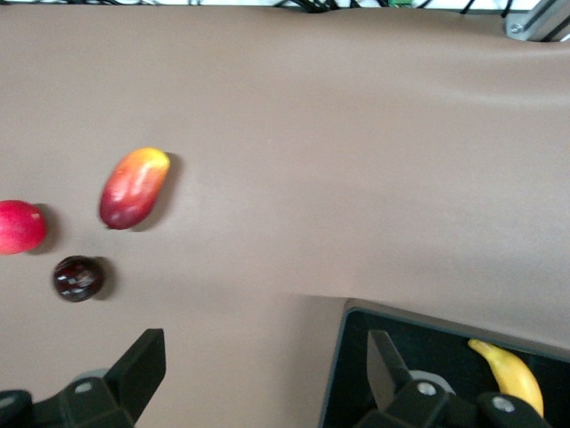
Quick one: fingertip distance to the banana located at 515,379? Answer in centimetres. Around 36.7 cm, I'd say.
